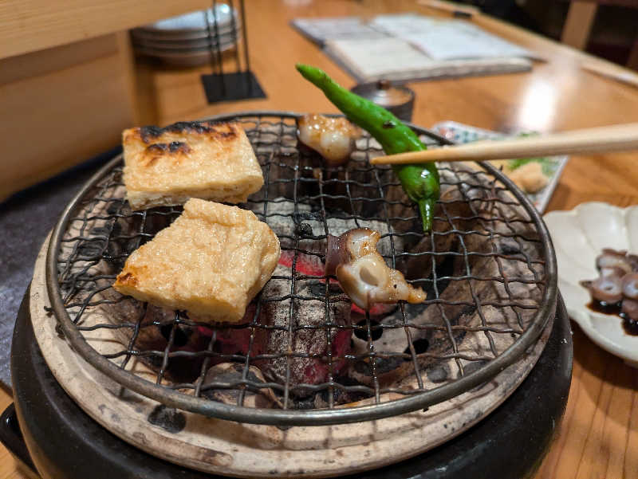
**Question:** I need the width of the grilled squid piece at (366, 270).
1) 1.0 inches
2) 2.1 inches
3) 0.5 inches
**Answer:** 1)

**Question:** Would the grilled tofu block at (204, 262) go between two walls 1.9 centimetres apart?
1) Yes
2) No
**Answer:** 2)

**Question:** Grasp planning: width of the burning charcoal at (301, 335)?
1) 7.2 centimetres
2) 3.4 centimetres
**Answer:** 2)

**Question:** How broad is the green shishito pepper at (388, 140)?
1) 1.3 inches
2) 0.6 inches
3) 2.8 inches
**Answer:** 2)

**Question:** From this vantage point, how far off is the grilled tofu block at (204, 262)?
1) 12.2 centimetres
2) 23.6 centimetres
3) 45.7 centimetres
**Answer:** 2)

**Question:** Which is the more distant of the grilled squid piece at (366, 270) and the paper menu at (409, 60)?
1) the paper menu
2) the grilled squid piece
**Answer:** 1)

